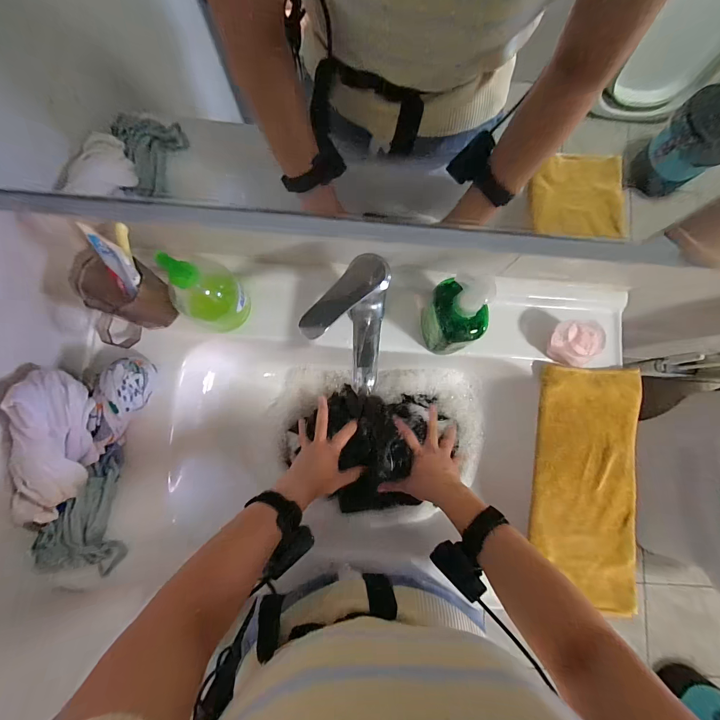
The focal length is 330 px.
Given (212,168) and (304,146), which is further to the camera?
(212,168)

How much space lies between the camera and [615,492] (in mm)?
473

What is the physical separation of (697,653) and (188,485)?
1.851 m

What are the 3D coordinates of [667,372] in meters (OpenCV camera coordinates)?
(0.880, 0.039, 0.936)

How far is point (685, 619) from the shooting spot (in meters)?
1.181

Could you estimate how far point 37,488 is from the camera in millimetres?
389

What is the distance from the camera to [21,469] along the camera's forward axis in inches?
15.03

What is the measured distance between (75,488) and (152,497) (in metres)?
0.094

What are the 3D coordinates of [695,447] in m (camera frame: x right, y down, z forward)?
(0.981, 0.258, 0.948)

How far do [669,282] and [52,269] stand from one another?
1.245 metres

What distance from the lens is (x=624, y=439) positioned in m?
0.482

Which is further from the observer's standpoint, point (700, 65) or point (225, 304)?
point (700, 65)

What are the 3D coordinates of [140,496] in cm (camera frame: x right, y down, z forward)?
(-31.0, 19.5, 47.3)

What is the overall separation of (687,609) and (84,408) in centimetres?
191.6

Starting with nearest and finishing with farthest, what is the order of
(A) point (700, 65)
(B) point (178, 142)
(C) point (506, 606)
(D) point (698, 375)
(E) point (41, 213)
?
(C) point (506, 606) < (E) point (41, 213) < (B) point (178, 142) < (D) point (698, 375) < (A) point (700, 65)

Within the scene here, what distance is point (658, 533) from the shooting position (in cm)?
111.0

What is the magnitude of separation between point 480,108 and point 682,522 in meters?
1.343

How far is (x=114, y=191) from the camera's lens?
47.2 centimetres

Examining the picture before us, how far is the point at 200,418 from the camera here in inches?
21.03

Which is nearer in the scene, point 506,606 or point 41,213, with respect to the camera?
point 506,606

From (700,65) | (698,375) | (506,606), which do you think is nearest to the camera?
(506,606)

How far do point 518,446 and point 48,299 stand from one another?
70.6cm

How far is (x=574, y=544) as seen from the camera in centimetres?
46.5
